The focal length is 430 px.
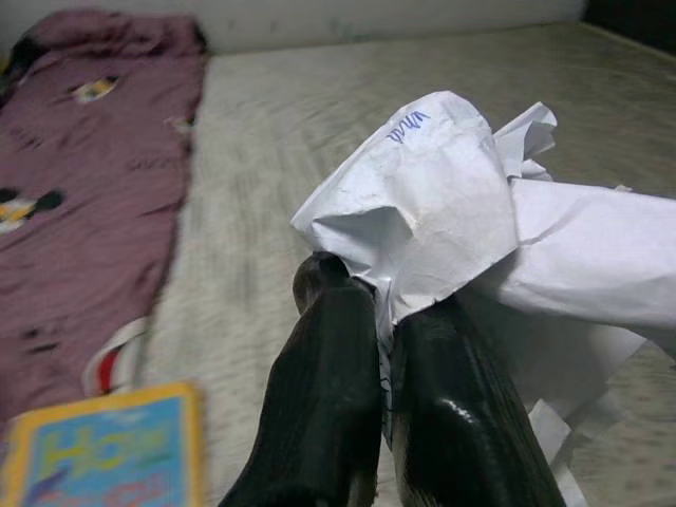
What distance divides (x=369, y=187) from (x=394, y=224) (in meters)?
0.012

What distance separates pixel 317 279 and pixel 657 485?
441mm

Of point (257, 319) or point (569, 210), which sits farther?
point (257, 319)

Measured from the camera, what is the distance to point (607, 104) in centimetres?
94.0

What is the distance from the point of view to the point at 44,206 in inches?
26.84

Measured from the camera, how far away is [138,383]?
450 mm

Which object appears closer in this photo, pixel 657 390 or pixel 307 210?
pixel 307 210

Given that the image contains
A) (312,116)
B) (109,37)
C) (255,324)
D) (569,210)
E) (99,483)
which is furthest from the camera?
(109,37)

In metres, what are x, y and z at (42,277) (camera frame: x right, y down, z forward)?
(-0.386, 0.036, 0.561)

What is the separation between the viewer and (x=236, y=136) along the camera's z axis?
86.4 centimetres

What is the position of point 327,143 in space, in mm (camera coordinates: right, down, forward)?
(-19, -206, 830)

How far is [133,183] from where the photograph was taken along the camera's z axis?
2.370ft

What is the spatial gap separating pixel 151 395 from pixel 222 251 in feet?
0.781

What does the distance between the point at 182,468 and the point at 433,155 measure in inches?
15.39

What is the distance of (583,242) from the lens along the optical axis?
0.071 m

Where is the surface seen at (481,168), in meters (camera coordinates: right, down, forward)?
(0.027, -0.015, 0.080)

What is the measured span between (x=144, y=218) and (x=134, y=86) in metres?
0.505

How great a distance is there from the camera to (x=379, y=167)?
90mm

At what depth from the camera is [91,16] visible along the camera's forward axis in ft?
3.581

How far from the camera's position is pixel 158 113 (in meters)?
0.885

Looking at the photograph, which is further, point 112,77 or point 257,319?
point 112,77

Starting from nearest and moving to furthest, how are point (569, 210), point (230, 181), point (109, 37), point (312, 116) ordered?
point (569, 210) → point (230, 181) → point (312, 116) → point (109, 37)

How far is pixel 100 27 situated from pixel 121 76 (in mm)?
174
